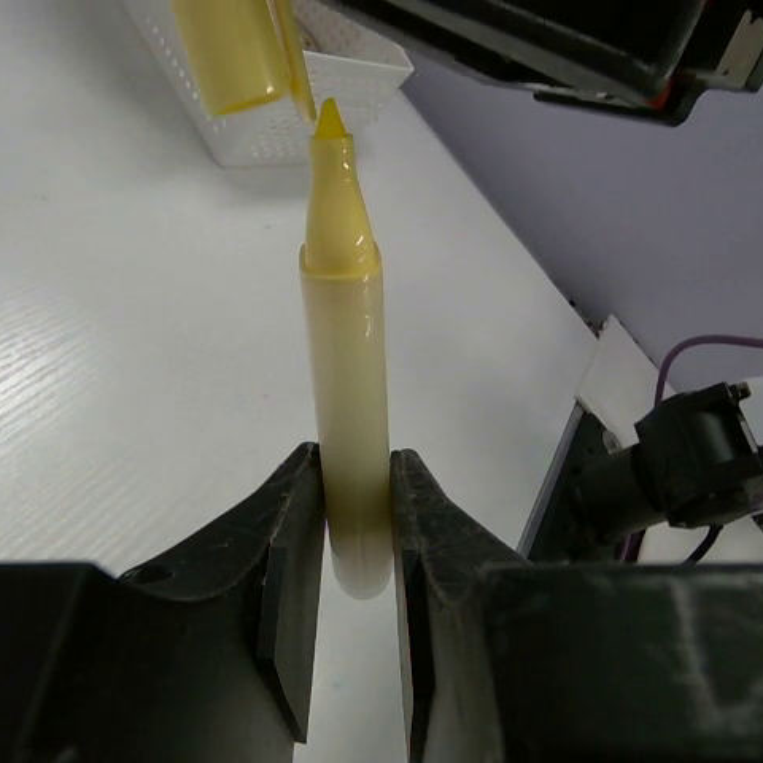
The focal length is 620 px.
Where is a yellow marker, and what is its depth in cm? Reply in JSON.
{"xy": [340, 266], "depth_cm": 10.3}
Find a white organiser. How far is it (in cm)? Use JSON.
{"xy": [363, 70], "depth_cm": 40.4}
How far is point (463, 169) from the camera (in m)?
0.662
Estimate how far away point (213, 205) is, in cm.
39.5
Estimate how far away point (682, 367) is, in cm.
71.2
